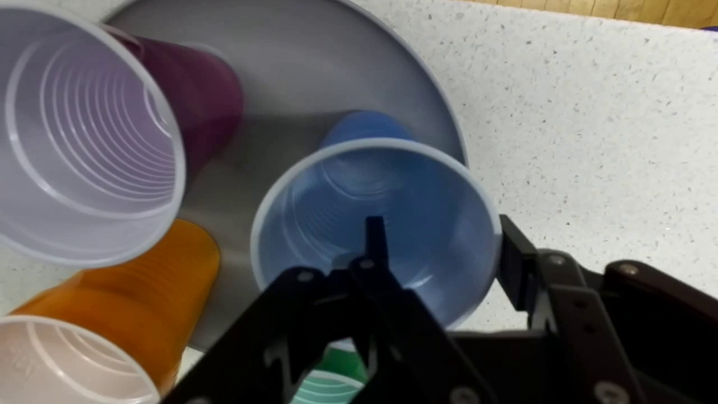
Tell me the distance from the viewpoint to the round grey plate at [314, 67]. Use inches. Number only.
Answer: 9.4
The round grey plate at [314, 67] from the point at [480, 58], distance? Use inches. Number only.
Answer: 3.8
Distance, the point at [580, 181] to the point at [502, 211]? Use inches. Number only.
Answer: 2.0
